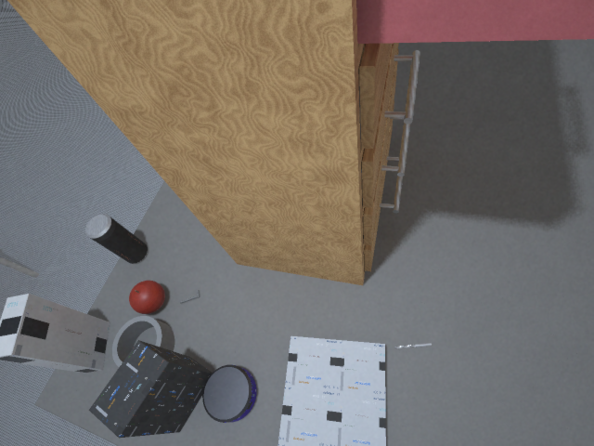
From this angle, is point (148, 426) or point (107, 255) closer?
point (148, 426)

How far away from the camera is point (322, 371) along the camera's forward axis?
0.557 m

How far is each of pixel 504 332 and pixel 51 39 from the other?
27.17 inches

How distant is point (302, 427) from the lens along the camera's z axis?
52.4cm

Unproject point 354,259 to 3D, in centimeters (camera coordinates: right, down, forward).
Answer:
(9.0, 5.8, 53.6)

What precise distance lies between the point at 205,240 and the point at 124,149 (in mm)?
1888

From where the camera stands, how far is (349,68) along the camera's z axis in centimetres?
23.7

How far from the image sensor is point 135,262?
2.436ft

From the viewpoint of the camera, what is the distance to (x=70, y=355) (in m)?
0.579

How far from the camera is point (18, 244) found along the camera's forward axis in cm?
204.1

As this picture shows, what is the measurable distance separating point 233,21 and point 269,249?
15.75 inches

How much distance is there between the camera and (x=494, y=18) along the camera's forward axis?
211 millimetres

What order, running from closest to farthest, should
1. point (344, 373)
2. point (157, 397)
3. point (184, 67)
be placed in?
point (184, 67) → point (157, 397) → point (344, 373)

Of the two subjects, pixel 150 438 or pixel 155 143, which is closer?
pixel 155 143

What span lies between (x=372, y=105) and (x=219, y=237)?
1.251ft

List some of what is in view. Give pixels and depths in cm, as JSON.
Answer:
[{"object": "can", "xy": [116, 238], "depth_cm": 66.6}, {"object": "box", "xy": [150, 392], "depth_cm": 45.4}]

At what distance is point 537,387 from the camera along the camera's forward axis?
511 mm

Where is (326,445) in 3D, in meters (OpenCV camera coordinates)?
(0.044, 0.331, 0.507)
